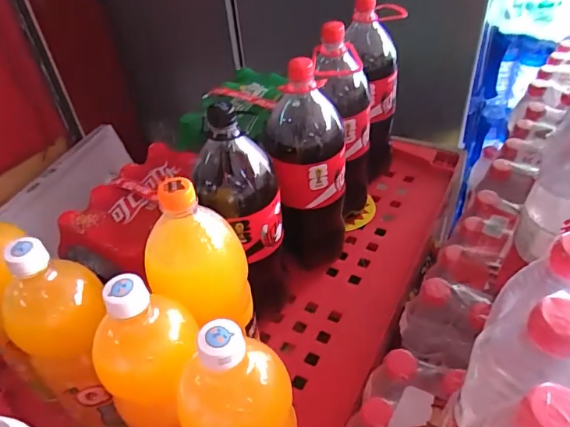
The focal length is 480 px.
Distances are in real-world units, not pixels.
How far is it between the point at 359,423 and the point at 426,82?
3.111 ft

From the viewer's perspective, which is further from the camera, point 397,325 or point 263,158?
point 397,325

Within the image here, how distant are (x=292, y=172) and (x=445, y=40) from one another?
2.446 ft

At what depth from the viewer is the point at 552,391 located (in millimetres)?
236

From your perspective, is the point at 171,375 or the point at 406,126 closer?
the point at 171,375

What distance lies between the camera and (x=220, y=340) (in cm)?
31.2

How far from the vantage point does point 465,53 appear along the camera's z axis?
3.675ft

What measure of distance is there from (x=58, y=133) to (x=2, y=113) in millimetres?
201

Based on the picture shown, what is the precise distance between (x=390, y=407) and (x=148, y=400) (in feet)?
0.754

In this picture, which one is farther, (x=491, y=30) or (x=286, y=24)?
(x=286, y=24)

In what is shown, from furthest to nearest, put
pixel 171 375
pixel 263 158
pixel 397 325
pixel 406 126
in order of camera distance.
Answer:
pixel 406 126, pixel 397 325, pixel 263 158, pixel 171 375

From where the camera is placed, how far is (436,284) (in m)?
0.577

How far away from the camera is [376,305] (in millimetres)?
697

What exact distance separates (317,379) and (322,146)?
12.03 inches

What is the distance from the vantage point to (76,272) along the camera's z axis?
432mm

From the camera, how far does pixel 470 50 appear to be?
3.657 ft

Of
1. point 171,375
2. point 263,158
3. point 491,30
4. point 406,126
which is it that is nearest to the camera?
point 171,375

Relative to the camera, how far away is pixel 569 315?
0.265 m

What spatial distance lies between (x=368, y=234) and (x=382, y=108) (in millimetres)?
208

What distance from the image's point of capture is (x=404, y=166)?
0.909m

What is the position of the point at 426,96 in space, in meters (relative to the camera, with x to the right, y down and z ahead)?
(0.358, -0.296, 1.207)

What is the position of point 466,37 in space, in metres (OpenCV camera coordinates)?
(0.421, -0.409, 1.106)

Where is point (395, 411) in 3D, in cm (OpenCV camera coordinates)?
(10.7, 19.0, 46.0)
